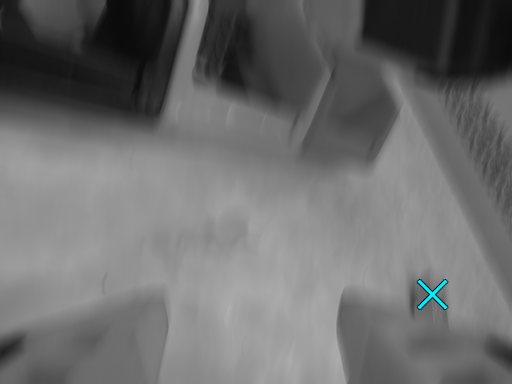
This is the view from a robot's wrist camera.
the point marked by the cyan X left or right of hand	right
